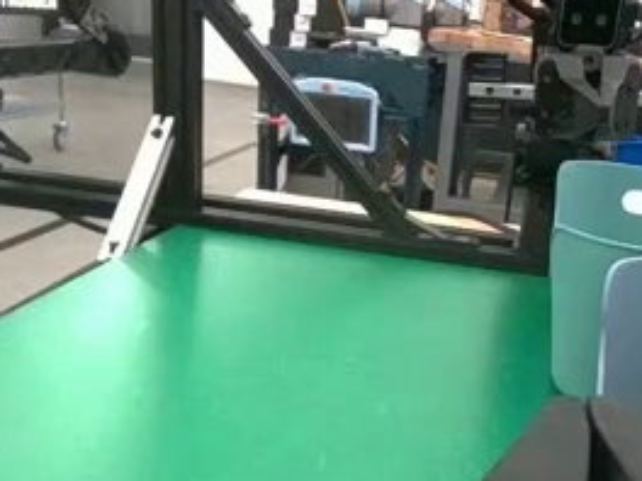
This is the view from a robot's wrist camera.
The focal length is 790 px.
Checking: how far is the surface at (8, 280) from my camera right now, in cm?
Roughly 305.1 cm.

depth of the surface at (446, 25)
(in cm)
Roughly 272.6 cm from the viewpoint.

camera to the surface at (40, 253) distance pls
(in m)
Depth: 3.323 m.

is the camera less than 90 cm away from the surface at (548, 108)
yes

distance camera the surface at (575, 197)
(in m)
Looks like 0.657 m.

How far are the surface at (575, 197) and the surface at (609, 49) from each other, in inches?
About 5.5 in, straight-line.

